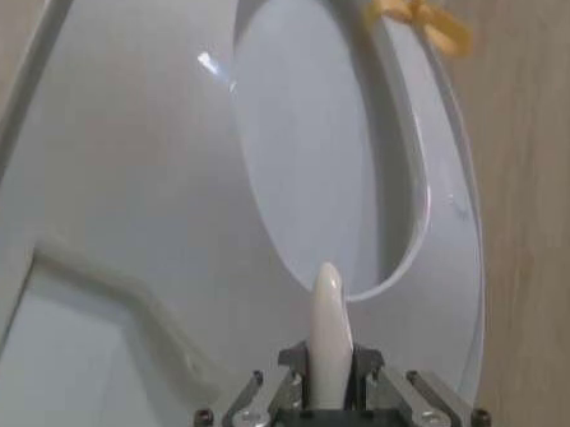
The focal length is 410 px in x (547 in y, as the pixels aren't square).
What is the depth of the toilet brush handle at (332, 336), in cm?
18.1
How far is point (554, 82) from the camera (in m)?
0.71
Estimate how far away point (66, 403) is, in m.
0.22
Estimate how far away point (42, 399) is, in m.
0.21
